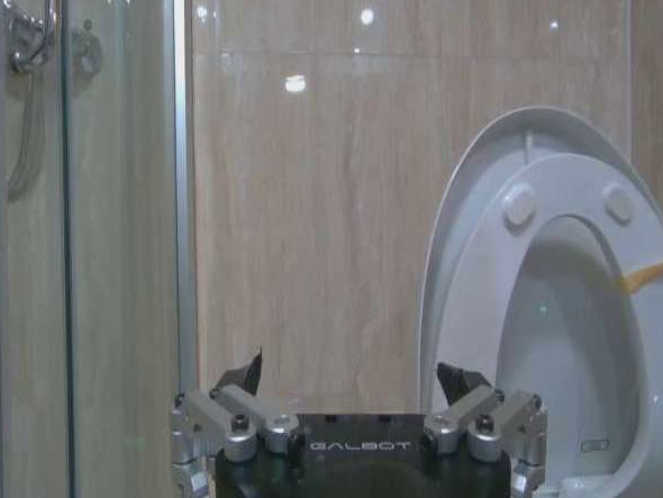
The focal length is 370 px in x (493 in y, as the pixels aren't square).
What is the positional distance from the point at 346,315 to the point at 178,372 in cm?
36.6

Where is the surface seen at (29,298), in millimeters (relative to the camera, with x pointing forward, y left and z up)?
(372, 307, -38)

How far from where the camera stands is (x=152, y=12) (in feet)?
2.373

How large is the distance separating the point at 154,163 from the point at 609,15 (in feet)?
3.644

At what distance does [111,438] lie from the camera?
52.1 centimetres

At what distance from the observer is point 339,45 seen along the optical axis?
0.852 metres

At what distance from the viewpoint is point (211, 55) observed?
825mm

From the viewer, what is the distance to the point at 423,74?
2.849 ft

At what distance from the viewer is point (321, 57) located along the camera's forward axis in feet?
2.781

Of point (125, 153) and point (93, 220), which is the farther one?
point (125, 153)

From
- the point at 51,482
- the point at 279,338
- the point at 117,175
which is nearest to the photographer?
the point at 51,482

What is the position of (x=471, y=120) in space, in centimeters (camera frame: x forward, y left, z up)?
(87.5, -33.4, 23.0)

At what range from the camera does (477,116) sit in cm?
87.6

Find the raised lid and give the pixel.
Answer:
(439, 264)

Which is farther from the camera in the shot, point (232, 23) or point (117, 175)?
point (232, 23)

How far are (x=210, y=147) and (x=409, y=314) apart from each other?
1.727 ft

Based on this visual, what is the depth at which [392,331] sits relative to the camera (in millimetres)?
829

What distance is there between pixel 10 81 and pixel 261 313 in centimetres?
51.0
